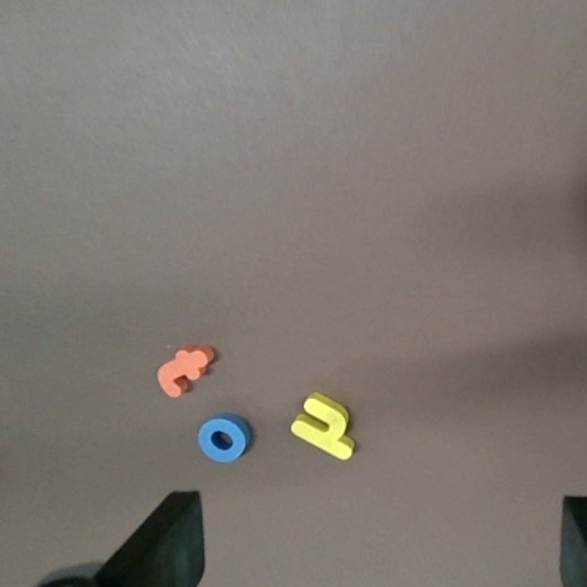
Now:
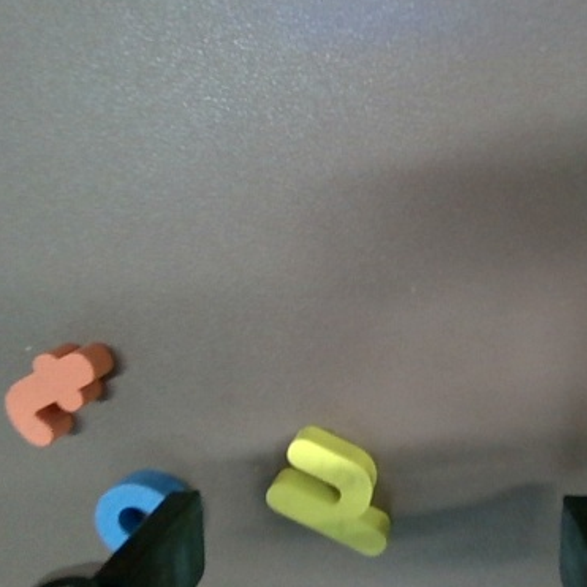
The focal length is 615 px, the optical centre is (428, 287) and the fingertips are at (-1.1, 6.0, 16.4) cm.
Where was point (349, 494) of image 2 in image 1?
[334, 427]
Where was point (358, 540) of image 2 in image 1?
[337, 451]
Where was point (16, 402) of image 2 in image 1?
[163, 374]
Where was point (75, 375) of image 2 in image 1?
[197, 361]
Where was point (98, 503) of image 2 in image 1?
[201, 429]
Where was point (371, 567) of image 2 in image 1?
[344, 464]
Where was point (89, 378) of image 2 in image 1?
[204, 363]
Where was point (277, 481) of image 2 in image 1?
[297, 420]
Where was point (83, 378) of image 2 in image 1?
[201, 363]
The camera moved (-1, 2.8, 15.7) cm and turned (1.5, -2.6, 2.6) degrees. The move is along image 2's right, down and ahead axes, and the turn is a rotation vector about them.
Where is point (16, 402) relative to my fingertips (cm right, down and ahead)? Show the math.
Match in image 1: (163, 374)
Lens distortion: small
With the camera's turn undone = (163, 374) rotated by (-1.5, 2.6, -2.6) degrees = (199, 400)
Disparity in x = 199 - 16 = 183 px
Pixels from centre = 199 - 428 = -229 px
Depth = (focal length × move right - pixels from centre × move ahead) / disparity = (615 × (-1) - (-229) × 15.7) / 183 = (-615 - (-3595.3)) / 183 = 2980.3 / 183 = 16.3 cm
Right of the camera ≈ -11.1 cm
Down from the camera ≈ 3.1 cm
From the fingertips = (right, down, depth) - fingertips = (-11.1, 3.1, 16.3) - (-1.1, 6.0, 16.4) = (-10.0, -2.9, -0.1) cm
Would closing now pinch that exact spot? no
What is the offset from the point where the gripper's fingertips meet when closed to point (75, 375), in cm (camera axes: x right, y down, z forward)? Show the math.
Match in image 1: (197, 361)
Lens distortion: small
With the camera's turn undone = (197, 361) rotated by (-1.5, 2.6, -2.6) degrees = (231, 386)
Disparity in x = 231 - 75 = 156 px
Pixels from centre = 231 - 428 = -197 px
Depth = (focal length × move right - pixels from centre × move ahead) / disparity = (615 × (-1) - (-197) × 15.7) / 156 = (-615 - (-3092.9)) / 156 = 2477.9 / 156 = 15.9 cm
Right of the camera = (x - centre x) × depth / focal length = (75 - 428) × 15.9 / 615 = -9.1 cm
Down from the camera = (y - centre y) × depth / focal length = (375 - 287) × 15.9 / 615 = 2.3 cm
From the fingertips = (right, down, depth) - fingertips = (-9.1, 2.3, 15.9) - (-1.1, 6.0, 16.4) = (-8.0, -3.7, -0.5) cm
Would closing now pinch that exact spot? no
